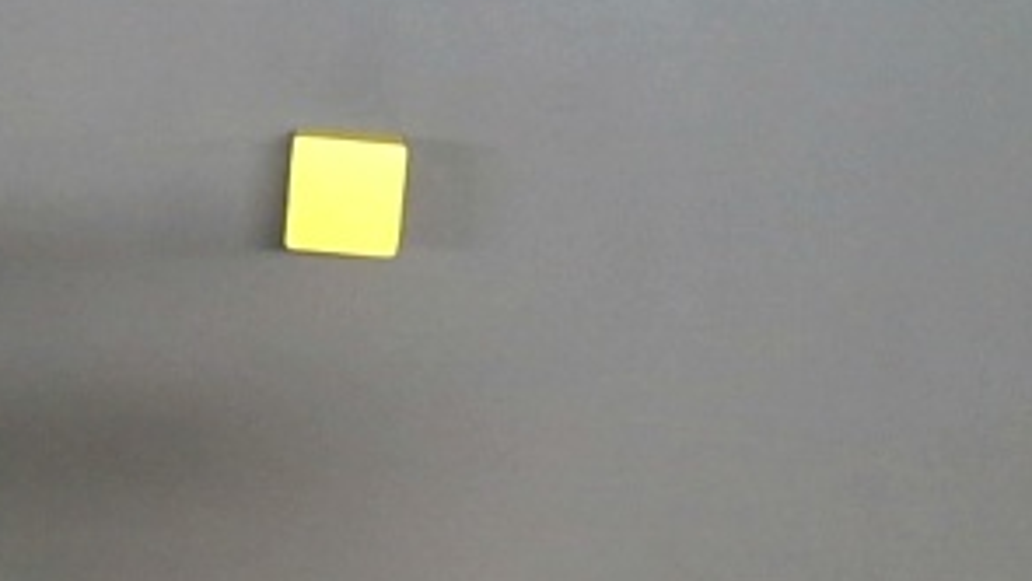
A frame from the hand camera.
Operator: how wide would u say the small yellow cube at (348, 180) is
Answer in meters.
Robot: 0.049 meters
